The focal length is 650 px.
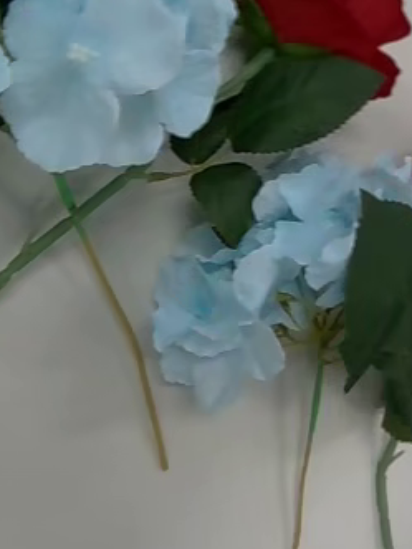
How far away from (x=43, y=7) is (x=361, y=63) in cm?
13.7

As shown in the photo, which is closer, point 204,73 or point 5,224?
point 204,73

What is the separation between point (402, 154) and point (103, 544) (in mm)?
270

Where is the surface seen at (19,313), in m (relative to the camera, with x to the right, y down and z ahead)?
(-0.084, 0.017, 0.303)

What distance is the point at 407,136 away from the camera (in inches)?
14.68

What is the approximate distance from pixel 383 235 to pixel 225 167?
75mm

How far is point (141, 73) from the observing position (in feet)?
0.65

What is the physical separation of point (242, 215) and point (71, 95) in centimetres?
10.8

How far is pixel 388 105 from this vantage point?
1.191ft

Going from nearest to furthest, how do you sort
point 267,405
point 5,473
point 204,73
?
point 204,73
point 5,473
point 267,405

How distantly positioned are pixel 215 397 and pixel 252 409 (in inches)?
2.79

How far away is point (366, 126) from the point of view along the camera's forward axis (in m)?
0.36

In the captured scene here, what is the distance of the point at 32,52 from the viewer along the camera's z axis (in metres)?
0.20

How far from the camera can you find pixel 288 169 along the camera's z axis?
12.63 inches

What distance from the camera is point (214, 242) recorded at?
0.31 metres

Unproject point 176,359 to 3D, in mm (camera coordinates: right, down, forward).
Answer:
(-14, 40, 314)

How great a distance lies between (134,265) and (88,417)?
7.8 centimetres

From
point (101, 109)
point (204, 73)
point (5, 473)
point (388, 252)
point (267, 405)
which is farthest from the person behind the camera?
point (267, 405)

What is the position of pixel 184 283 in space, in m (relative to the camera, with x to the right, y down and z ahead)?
(-0.010, 0.004, 0.308)

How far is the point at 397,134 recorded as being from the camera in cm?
37.0

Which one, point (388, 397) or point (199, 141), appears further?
point (388, 397)

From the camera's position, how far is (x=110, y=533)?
345mm

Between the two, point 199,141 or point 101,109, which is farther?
point 199,141
